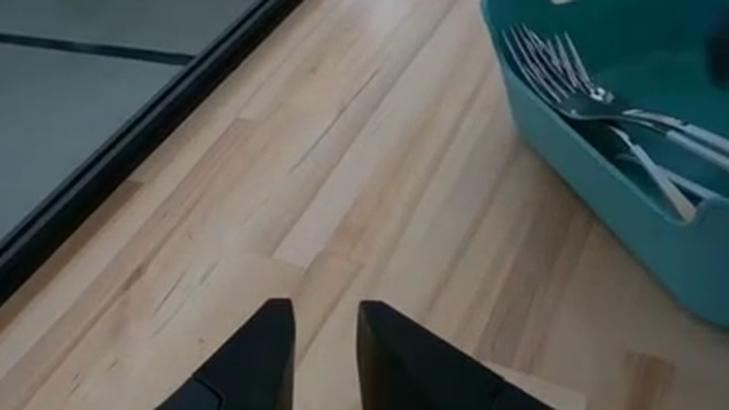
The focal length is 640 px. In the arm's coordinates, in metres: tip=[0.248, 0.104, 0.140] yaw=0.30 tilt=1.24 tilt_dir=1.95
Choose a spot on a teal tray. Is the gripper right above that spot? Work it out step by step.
Teal tray: pixel (665, 240)
Spot straight below the gripper: below the image
Gap right in the image ≈ 0.118 m
Gap up in the image ≈ 0.111 m
Image right, in the arm's axes = (cos(yaw), sin(yaw)) = (cos(0.30), sin(0.30)) = (0.955, 0.296)
Image up, in the arm's axes = (-sin(yaw), cos(yaw)) = (-0.296, 0.955)
Move = gap right × image right + gap up × image up = 0.118 × (0.955, 0.296) + 0.111 × (-0.296, 0.955) = (0.080, 0.141) m
Target = tip + move = (0.248, 0.104) + (0.080, 0.141) = (0.328, 0.245) m
Length of the move = √(0.080² + 0.141²) = 0.162 m
Lined up (within 0.02 m)? 0.162 ≥ 0.02, so no
